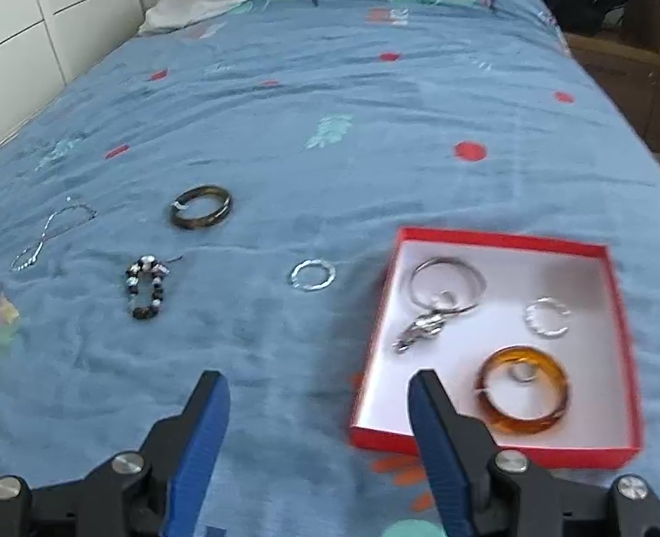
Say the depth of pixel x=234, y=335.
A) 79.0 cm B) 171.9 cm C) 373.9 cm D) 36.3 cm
D
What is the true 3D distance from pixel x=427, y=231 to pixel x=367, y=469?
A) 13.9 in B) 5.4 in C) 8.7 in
C
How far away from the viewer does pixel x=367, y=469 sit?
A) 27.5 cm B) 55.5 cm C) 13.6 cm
A
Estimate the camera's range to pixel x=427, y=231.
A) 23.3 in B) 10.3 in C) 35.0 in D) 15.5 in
D
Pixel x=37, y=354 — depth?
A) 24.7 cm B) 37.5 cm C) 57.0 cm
B
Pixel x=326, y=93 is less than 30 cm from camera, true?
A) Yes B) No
B
